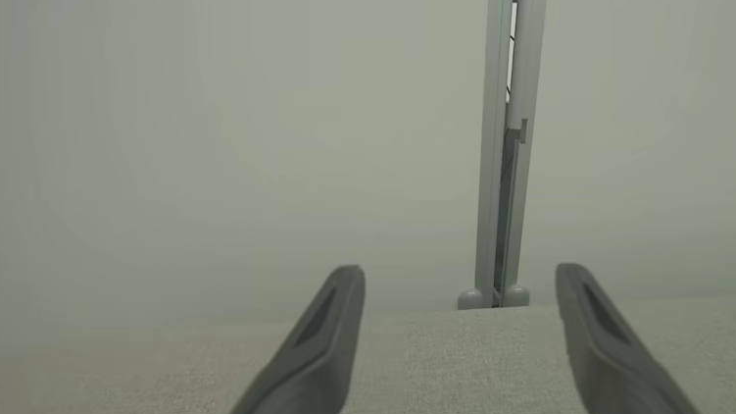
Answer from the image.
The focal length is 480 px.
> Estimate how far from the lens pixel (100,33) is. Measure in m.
~0.652 m
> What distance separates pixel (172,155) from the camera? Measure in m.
~0.697 m
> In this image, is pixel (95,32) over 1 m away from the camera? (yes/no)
No
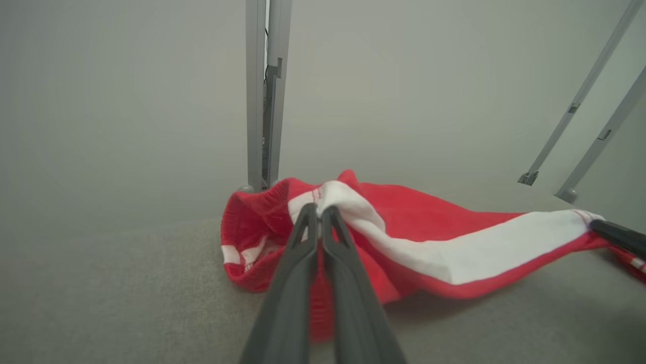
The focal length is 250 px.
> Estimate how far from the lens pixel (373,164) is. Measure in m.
~0.673 m
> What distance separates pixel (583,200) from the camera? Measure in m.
~0.817 m
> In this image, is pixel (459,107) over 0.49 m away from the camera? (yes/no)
Yes
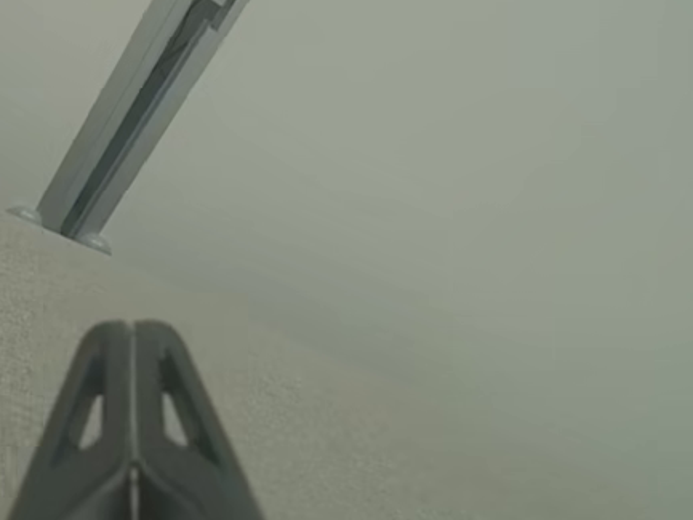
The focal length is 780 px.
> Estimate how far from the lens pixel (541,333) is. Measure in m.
~0.982 m
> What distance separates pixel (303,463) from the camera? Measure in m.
~0.384 m
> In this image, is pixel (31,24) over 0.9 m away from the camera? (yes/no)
No
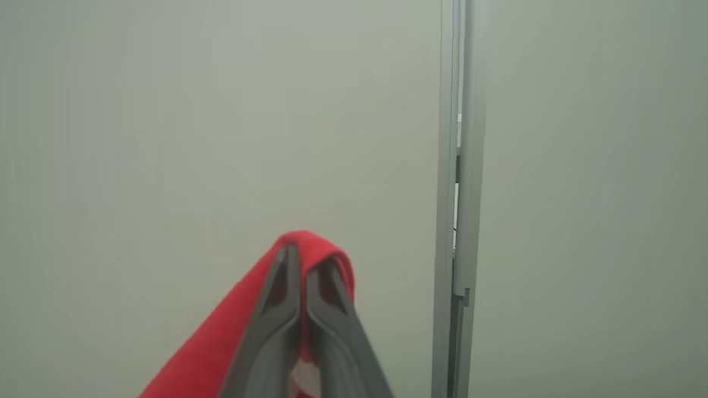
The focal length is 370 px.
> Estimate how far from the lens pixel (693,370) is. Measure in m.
~0.711 m
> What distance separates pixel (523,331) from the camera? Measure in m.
~0.707 m
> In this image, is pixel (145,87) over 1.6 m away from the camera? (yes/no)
No
